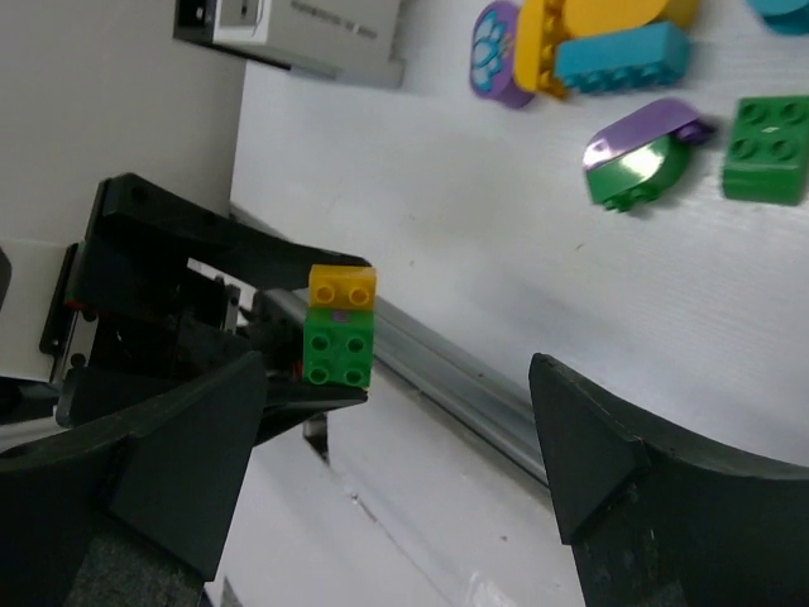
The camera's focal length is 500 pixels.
<question>Suppose the green brick located at (636, 177) and the green lego located at (767, 151) trade spots. Would the green brick located at (636, 177) then be the one farther left in the image?
Options: no | yes</question>
<answer>no</answer>
<question>After rotating this photo by 360 degrees, is the green brick located at (636, 177) to the left or right of the yellow brick located at (338, 287)?
Options: right | left</question>
<answer>right</answer>
<question>Annotating this image, I draw a line starting at the gripper and ending at the green lego located at (767, 151). Does it head right or left?
Options: left | right</question>
<answer>right</answer>
